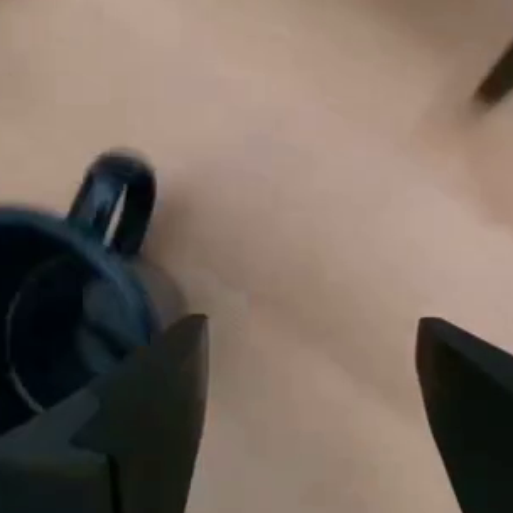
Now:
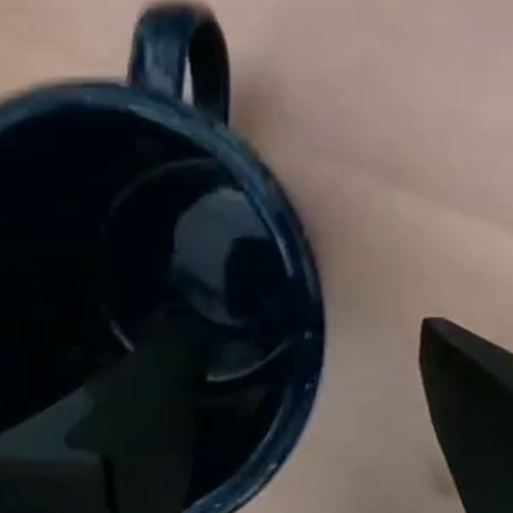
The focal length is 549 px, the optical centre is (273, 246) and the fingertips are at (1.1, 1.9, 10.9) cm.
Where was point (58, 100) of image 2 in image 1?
[14, 218]
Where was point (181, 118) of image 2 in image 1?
[97, 250]
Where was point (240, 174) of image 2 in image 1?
[120, 295]
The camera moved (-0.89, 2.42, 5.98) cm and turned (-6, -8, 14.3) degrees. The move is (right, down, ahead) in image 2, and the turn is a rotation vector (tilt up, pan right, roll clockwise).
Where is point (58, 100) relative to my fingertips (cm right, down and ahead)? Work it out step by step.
In image 1: (14, 218)
Lens distortion: small
Without the rotation = (14, 218) rotated by (6, 8, -14.3) degrees = (95, 216)
Disparity in y = 216 - 100 = 116 px
Pixels from centre = 216 - 246 = -30 px
Depth = (focal length * move down - pixels from centre * move ahead) / disparity = (549 * 2.42 - (-30) * 5.98) / 116 = (1328.58 - (-179.4)) / 116 = 1507.98 / 116 = 13.0 cm
Right of the camera = (x - centre x) * depth / focal length = (58 - 273) * 13.0 / 549 = -5.1 cm
Down from the camera = (y - centre y) * depth / focal length = (100 - 246) * 13.0 / 549 = -3.5 cm
Offset = (right, down, depth) - fingertips = (-5.1, -3.5, 13.0) - (1.1, 1.9, 10.9) = (-6.2, -5.4, 2.1) cm
Is that point where the fingertips would close? no
